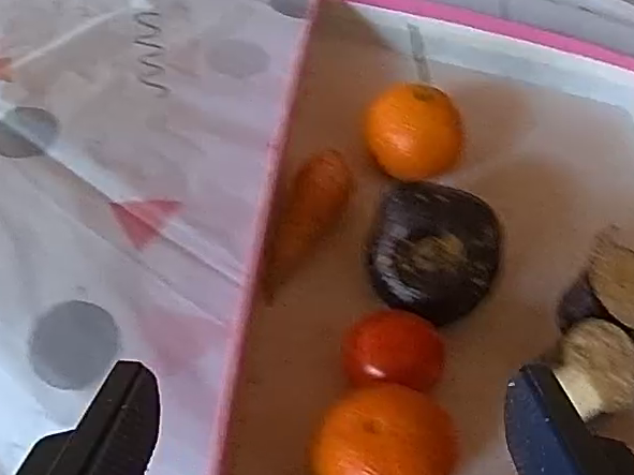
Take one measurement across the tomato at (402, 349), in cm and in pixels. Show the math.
Physical span: about 3.0 cm
Opposite edges: (344, 344), (444, 354)
Span in pixels = sqrt((444 - 344)^2 + (354 - 344)^2) = 100 px
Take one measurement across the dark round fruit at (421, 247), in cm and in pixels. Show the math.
Physical span: about 4.5 cm
Opposite edges: (371, 229), (497, 275)
Span in pixels = sqrt((497 - 371)^2 + (275 - 229)^2) = 134 px
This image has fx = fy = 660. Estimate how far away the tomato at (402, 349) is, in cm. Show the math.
Distance = focal length * physical span / span in pixels = 660 * 3.0 / 100 = 19.8 cm
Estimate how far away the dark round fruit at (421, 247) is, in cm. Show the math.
Distance = focal length * physical span / span in pixels = 660 * 4.5 / 134 = 22.2 cm
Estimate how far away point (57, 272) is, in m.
0.211
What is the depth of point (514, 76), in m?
0.338
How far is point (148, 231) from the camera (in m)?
0.231
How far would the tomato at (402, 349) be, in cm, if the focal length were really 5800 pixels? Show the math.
Distance = focal length * physical span / span in pixels = 5800 * 3.0 / 100 = 174.0 cm
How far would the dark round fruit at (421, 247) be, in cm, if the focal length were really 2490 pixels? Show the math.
Distance = focal length * physical span / span in pixels = 2490 * 4.5 / 134 = 83.6 cm
